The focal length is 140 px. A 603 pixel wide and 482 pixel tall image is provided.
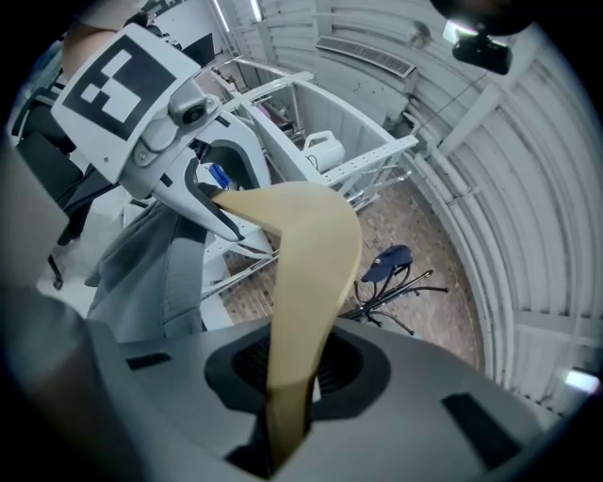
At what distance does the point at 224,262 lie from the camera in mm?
1081

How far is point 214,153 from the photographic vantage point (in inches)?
4.23

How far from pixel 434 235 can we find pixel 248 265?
1.67m

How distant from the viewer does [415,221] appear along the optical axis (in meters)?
1.06

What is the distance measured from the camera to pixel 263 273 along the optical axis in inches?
44.30

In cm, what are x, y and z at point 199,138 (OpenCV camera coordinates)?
(-8.2, -8.2, 8.3)

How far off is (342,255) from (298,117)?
153.0 centimetres

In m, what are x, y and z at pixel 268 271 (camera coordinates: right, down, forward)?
(-0.277, 0.242, 1.126)

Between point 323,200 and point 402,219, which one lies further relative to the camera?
point 402,219

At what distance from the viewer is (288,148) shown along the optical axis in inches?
20.81

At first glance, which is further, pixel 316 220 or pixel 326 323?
pixel 316 220

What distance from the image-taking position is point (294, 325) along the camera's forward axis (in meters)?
0.07

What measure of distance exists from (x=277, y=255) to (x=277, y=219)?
965mm

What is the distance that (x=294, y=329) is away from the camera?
6.6 centimetres

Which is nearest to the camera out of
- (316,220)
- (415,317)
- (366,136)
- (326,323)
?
(326,323)

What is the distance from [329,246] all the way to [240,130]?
12.3 cm

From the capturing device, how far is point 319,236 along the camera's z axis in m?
0.09

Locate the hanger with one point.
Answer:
[306,274]
